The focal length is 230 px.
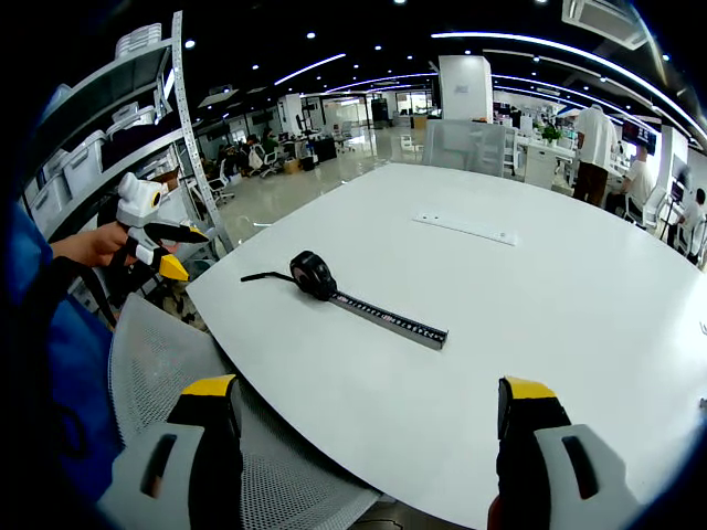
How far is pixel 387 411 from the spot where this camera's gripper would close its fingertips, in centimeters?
18.8

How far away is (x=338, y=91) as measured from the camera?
523.3 cm

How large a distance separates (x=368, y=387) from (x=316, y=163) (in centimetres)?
523.3

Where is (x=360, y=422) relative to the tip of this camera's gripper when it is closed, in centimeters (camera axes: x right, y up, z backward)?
(-0.6, -13.4, -13.1)

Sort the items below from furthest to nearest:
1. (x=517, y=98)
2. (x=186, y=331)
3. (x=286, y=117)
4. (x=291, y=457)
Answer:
(x=286, y=117)
(x=517, y=98)
(x=186, y=331)
(x=291, y=457)

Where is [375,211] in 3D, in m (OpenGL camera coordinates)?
(0.040, 0.187, -0.727)

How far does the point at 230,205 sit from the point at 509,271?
453.1 cm

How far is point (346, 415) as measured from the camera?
0.873 feet

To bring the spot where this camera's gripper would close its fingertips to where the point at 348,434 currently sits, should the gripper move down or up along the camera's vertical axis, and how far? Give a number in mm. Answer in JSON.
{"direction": "down", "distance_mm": 147}

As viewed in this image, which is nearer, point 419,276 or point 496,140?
point 419,276

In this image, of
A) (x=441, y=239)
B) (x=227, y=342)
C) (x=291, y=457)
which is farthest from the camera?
(x=441, y=239)

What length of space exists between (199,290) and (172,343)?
310 mm

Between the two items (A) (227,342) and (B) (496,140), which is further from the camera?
(B) (496,140)

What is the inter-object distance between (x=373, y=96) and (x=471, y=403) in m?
7.142

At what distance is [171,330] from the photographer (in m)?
0.294

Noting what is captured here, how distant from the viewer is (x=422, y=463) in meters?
0.201

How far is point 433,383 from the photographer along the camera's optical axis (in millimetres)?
285

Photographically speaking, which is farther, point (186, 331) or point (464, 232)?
point (464, 232)

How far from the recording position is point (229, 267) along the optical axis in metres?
0.595

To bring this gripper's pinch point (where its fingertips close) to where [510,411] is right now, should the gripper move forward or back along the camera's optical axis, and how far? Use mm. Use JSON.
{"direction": "back", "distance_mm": 59}

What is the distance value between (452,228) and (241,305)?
0.558m

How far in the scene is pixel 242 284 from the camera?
20.67 inches

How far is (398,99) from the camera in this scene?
5221mm

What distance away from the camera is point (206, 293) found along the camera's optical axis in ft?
1.704

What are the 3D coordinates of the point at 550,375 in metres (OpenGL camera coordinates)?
(0.285, -0.160, -0.241)

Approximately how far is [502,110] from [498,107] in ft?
0.369

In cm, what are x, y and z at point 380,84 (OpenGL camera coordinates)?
(50.8, 525.3, -507.2)
